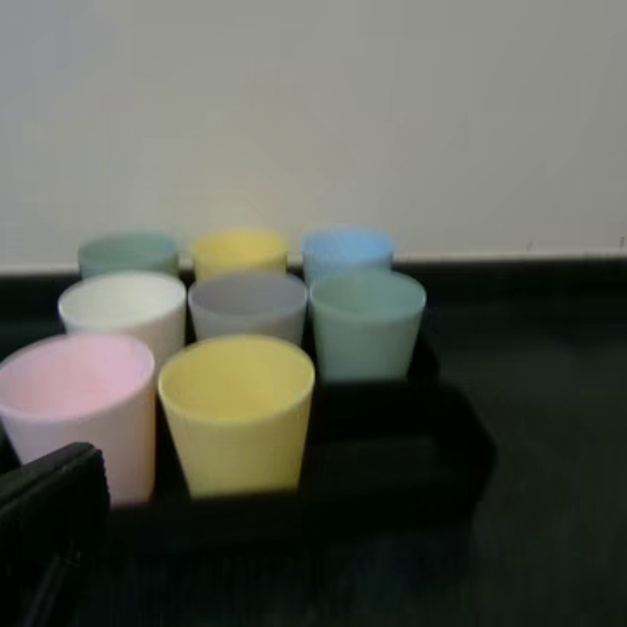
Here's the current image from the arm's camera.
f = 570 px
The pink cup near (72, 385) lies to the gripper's left.
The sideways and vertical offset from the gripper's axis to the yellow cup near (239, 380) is 7.1 centimeters to the left and 9.9 centimeters down.
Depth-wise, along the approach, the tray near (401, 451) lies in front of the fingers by 21.1 centimeters.
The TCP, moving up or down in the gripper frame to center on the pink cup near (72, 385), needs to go 9.2 centimeters down.
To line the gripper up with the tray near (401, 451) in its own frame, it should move 2.2 centimeters to the right and 16.2 centimeters down.
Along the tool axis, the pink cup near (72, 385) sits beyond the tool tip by 16.8 centimeters.
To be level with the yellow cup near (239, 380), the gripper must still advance 19.1 centimeters.
